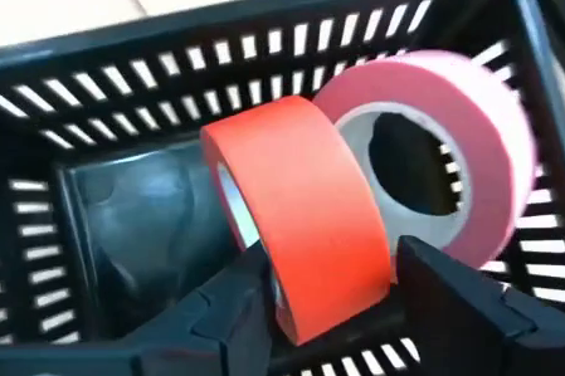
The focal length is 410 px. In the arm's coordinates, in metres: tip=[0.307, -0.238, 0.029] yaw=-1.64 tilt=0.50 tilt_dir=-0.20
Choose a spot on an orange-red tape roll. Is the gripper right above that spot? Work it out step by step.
Orange-red tape roll: pixel (303, 223)
Where the gripper would land: (347, 258)
Gap right in the image ≈ -0.013 m
Gap up in the image ≈ 0.008 m
Image right, in the arm's axes = (cos(yaw), sin(yaw)) = (cos(-1.64), sin(-1.64)) = (-0.069, -0.998)
Image up, in the arm's axes = (-sin(yaw), cos(yaw)) = (0.998, -0.069)
Move = gap right · image right + gap up · image up = -0.013 · (-0.069, -0.998) + 0.008 · (0.998, -0.069) = (0.009, 0.012) m
Target = tip + move = (0.307, -0.238) + (0.009, 0.012) = (0.316, -0.226) m
Length of the move = √(0.009² + 0.012²) = 0.015 m
Lined up (within 0.02 m)? 0.015 < 0.02, so yes
